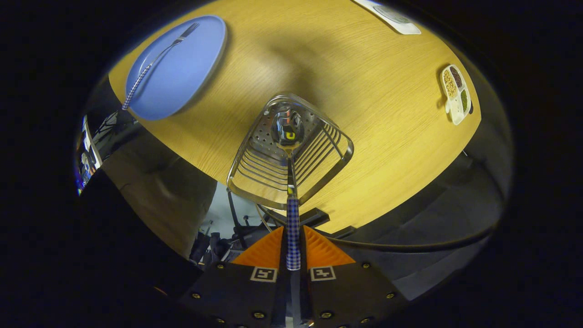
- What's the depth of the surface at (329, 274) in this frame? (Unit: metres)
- Approx. 0.059 m
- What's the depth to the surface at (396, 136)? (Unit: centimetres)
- Approx. 19.5 cm
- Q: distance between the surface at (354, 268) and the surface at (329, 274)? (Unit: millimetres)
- Approx. 16 mm
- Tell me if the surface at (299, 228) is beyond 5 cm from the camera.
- Yes
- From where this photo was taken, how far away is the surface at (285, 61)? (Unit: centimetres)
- Approx. 12.8 cm
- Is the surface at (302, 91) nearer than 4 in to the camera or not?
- No
